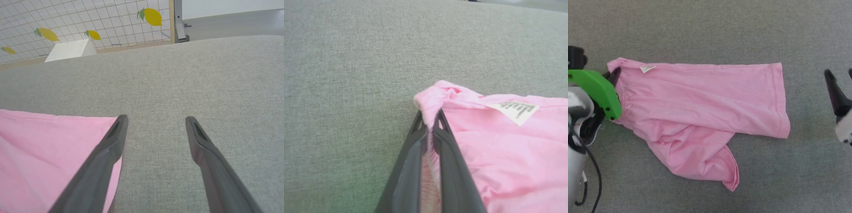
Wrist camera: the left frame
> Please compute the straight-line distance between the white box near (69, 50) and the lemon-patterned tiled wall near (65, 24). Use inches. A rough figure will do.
A string stretched from the white box near (69, 50) to the lemon-patterned tiled wall near (65, 24) would measure 5 in.
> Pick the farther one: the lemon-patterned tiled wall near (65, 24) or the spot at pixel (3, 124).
Checking the lemon-patterned tiled wall near (65, 24) against the spot at pixel (3, 124), the farther from the camera turns out to be the lemon-patterned tiled wall near (65, 24).
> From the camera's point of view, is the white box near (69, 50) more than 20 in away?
yes
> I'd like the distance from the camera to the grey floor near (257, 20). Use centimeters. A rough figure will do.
The z-distance from the camera to the grey floor near (257, 20) is 80 cm.
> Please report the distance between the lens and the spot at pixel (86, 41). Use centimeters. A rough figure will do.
Seen from the camera, the spot at pixel (86, 41) lies at a depth of 81 cm.
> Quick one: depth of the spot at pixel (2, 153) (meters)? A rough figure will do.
The spot at pixel (2, 153) lies at roughly 0.22 m from the camera.
